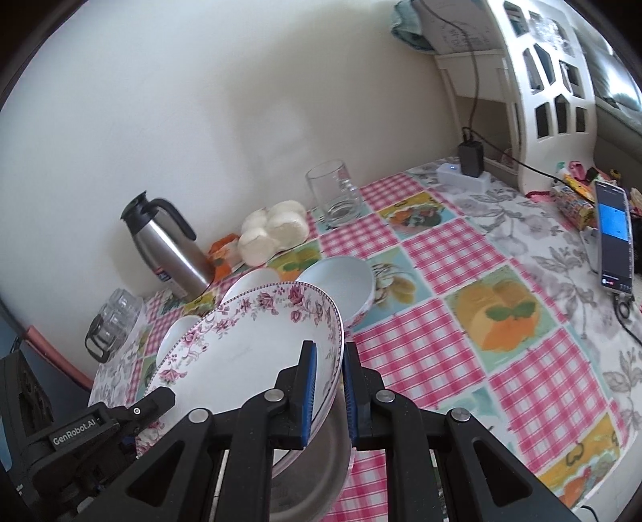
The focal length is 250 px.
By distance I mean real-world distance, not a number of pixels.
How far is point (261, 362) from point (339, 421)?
0.325 ft

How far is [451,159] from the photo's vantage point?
0.513 m

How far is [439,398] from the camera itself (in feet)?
0.693

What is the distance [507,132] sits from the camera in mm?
513

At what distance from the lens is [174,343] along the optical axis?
0.374 meters

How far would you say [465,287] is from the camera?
282 mm

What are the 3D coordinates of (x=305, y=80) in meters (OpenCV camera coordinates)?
(-0.044, -0.456, 0.414)

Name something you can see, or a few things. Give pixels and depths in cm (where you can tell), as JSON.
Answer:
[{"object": "large metal basin", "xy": [321, 462], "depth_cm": 19.1}, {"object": "glass mug", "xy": [333, 193]}, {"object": "steel thermos jug", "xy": [169, 249], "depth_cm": 45.8}]

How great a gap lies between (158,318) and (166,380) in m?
0.484

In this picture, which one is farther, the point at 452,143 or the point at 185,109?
the point at 452,143

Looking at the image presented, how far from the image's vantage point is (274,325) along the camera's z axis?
19.3 cm

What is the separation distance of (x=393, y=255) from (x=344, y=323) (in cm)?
16.3

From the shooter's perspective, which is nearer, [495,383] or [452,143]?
[495,383]

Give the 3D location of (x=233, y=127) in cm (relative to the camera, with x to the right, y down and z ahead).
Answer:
(-21.2, -35.9, 45.7)

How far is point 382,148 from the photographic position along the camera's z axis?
54.8cm

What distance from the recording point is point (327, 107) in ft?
1.530

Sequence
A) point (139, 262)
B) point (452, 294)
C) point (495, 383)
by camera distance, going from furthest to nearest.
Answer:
point (139, 262), point (452, 294), point (495, 383)

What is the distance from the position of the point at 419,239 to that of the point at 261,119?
0.435m
